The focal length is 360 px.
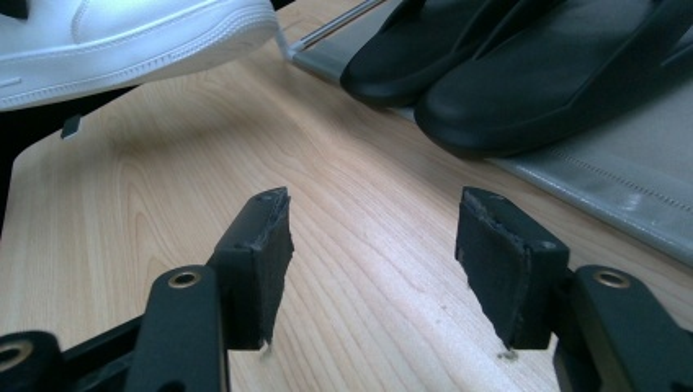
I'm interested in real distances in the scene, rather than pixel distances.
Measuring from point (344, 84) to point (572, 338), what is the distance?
250mm

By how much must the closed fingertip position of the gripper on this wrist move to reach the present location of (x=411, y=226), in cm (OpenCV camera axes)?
(3.1, 1.2, 10.4)

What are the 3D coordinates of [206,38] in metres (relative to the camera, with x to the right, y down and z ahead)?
(-0.088, -0.100, 0.224)

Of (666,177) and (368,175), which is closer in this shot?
(666,177)

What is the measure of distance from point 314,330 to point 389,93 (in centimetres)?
16.9

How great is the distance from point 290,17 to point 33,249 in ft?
1.306

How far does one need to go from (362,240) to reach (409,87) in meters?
0.117

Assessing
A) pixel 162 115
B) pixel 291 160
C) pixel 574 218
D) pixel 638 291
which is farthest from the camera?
pixel 162 115

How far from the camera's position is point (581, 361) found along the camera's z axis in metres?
0.065

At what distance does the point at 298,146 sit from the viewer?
0.975ft

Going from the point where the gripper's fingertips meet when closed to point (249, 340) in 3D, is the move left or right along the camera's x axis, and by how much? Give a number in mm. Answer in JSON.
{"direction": "left", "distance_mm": 29}

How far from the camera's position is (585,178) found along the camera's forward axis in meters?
0.198

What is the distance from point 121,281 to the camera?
252 millimetres

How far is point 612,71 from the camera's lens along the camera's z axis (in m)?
0.195

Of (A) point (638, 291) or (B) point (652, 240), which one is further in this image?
(B) point (652, 240)

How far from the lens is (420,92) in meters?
0.254

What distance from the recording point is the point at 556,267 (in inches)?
2.73

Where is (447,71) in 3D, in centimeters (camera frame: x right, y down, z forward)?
(7.2, -8.9, 25.3)

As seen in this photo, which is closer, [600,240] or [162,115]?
[600,240]

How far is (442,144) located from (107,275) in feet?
0.837

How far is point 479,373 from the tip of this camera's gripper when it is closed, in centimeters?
9.9

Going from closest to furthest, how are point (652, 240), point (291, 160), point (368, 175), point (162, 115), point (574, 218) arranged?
1. point (652, 240)
2. point (574, 218)
3. point (368, 175)
4. point (291, 160)
5. point (162, 115)

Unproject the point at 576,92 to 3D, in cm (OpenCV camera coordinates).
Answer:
(13.0, -5.8, 19.9)

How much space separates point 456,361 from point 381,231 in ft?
0.277

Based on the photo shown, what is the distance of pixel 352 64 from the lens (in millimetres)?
288

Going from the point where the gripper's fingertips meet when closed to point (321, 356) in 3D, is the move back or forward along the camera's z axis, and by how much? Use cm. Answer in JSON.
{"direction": "forward", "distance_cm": 6.7}

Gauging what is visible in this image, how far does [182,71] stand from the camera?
244 mm
